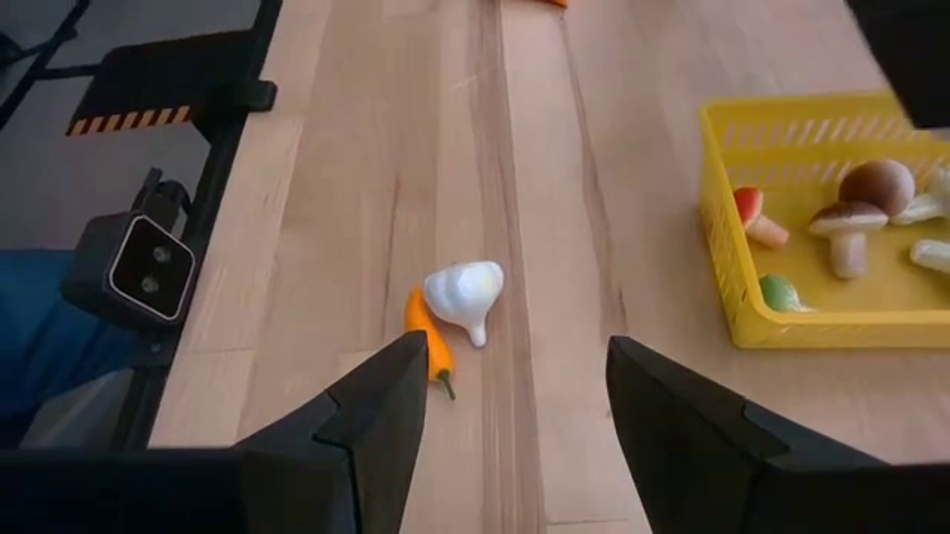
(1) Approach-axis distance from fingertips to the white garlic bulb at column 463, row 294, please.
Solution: 10.1 cm
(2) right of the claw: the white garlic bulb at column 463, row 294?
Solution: No
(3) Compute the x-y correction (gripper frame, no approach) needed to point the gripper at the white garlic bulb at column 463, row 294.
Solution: Left: 1.7 cm, down: 2.9 cm
